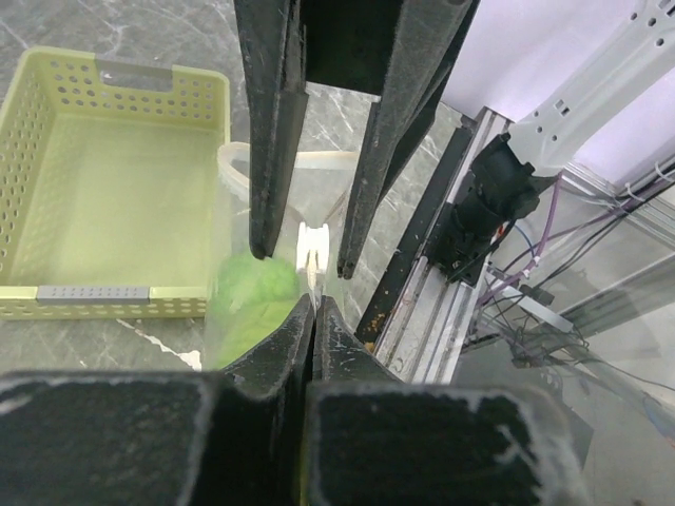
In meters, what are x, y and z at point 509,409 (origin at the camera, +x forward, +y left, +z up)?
(0.033, -0.014, -0.012)

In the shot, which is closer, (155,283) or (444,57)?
(444,57)

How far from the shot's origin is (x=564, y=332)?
107.0 centimetres

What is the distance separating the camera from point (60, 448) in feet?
0.098

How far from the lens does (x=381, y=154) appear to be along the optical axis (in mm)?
108

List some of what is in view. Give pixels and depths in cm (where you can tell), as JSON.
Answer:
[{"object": "green ball", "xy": [258, 295]}, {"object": "pale-green perforated basket", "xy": [116, 74], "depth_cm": 46.3}, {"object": "white slider", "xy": [313, 245]}]

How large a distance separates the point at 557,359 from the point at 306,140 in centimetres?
86.6

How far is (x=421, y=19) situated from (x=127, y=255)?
16.31 inches

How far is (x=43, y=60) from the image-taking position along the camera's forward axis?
437mm

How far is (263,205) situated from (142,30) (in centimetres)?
65.0

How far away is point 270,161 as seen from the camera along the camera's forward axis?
0.112 metres

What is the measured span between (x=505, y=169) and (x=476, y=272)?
146 mm

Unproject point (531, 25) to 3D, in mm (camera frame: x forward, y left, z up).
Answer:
(635, -303, 358)

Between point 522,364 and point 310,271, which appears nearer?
point 310,271

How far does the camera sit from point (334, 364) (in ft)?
0.289

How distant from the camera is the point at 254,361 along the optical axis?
3.56 inches

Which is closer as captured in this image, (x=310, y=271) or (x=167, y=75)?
(x=310, y=271)

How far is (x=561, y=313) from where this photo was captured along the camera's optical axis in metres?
1.098
